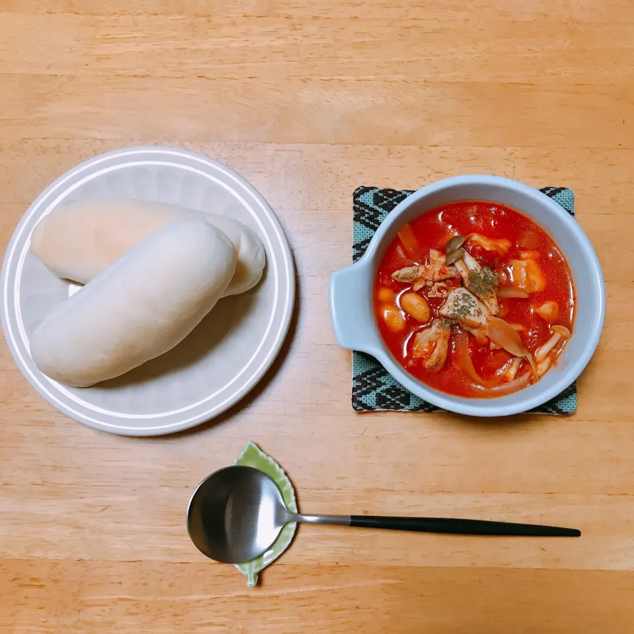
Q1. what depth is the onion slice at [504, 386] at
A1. 399 millimetres

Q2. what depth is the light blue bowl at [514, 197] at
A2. 393 millimetres

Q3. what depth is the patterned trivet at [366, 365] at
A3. 433 millimetres

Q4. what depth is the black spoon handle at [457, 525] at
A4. 429 millimetres

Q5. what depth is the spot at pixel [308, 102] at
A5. 458 millimetres

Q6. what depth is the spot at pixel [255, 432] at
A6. 441 millimetres

